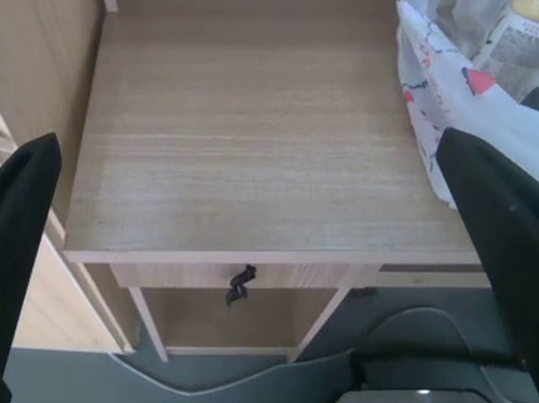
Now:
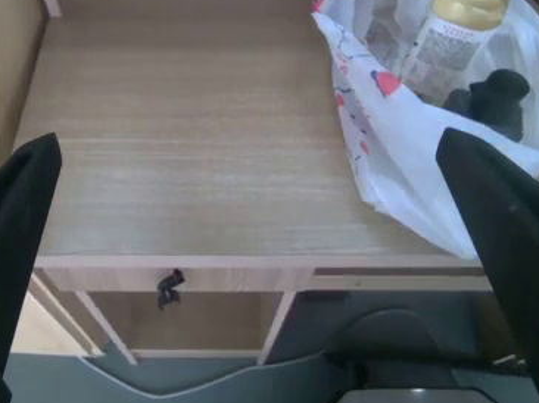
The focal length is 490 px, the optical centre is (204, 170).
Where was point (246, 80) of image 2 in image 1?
[309, 77]
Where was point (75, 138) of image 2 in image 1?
[141, 134]
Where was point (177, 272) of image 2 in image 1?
[250, 268]
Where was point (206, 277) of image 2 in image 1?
[272, 273]
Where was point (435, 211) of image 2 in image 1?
hidden
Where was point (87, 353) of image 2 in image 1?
[120, 350]
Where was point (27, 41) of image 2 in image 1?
[87, 37]
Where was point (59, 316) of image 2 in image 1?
[102, 313]
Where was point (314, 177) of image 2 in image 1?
[385, 174]
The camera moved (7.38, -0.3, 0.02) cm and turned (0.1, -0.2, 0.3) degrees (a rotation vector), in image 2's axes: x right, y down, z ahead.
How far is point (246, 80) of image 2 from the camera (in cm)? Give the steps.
Same point in image 1: (309, 77)
Lens distortion: small
Corrected for the turn = (309, 77) rotated by (-0.1, 0.2, -0.3) degrees = (310, 77)
Parallax in x = 310 - 246 = 64 px
Pixels from centre = 310 - 204 = 106 px
Depth = (focal length × move right - pixels from centre × move ahead) / parallax = (490 × 7.38 - 106 × 0.02) / 64 = (3616.2 - 2.12) / 64 = 3614.08 / 64 = 56.5 cm
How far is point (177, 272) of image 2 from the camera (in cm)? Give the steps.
Same point in image 1: (250, 268)
Lens distortion: small
Corrected for the turn = (250, 268) rotated by (-0.1, 0.2, -0.3) degrees = (252, 269)
Parallax in x = 252 - 177 = 75 px
Pixels from centre = 252 - 204 = 48 px
Depth = (focal length × move right - pixels from centre × move ahead) / parallax = (490 × 7.38 - 48 × 0.02) / 75 = (3616.2 - 0.96) / 75 = 3615.24 / 75 = 48.2 cm
